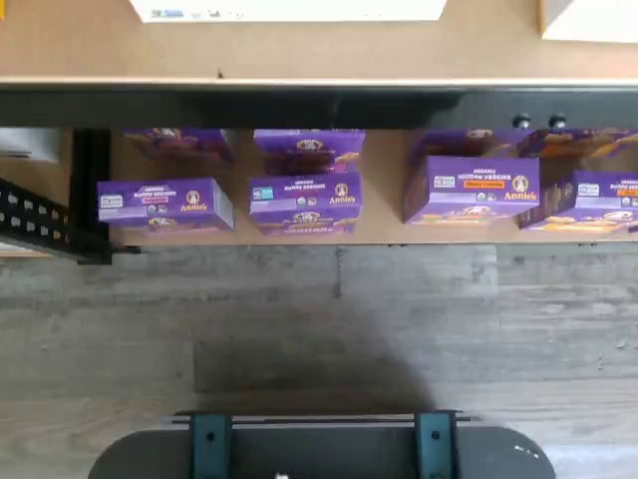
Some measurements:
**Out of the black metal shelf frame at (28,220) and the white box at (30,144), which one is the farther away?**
white box

